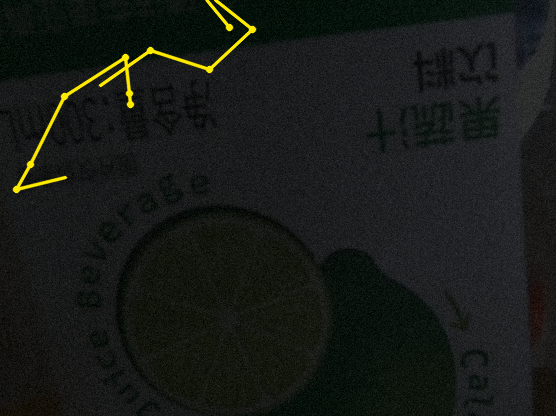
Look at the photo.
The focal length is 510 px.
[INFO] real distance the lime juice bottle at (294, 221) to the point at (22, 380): 0.195 meters
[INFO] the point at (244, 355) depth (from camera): 0.054 meters
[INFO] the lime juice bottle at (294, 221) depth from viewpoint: 0.051 meters
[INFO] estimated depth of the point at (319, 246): 0.051 meters
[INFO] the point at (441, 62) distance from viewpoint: 0.046 meters
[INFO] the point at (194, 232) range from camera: 0.052 meters
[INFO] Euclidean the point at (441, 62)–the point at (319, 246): 0.021 meters
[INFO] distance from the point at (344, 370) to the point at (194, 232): 0.021 meters
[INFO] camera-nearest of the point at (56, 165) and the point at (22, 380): The point at (56, 165)
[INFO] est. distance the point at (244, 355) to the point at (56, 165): 0.027 meters
